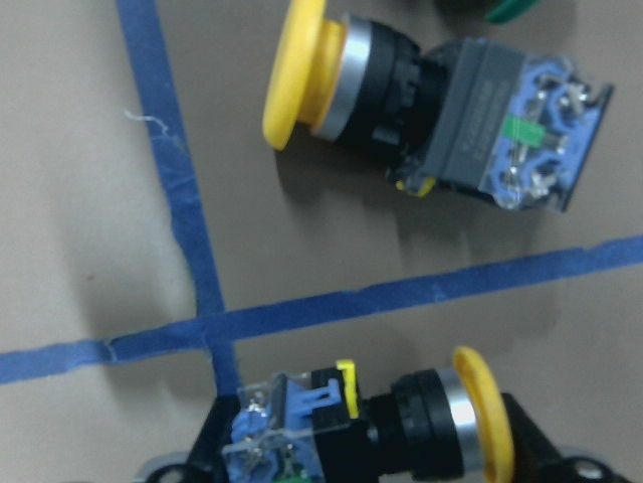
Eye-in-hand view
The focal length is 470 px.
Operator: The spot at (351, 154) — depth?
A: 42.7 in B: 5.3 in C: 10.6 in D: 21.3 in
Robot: B
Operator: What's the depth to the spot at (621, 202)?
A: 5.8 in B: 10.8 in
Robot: A
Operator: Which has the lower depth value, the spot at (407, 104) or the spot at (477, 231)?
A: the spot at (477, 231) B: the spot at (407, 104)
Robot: B
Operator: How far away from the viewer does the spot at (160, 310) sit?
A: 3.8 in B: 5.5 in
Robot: B
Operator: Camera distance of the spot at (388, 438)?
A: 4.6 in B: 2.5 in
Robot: A
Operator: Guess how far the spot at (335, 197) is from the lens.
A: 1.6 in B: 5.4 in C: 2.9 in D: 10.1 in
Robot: B
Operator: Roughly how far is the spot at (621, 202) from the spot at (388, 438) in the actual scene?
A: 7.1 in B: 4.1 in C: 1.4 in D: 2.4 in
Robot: B
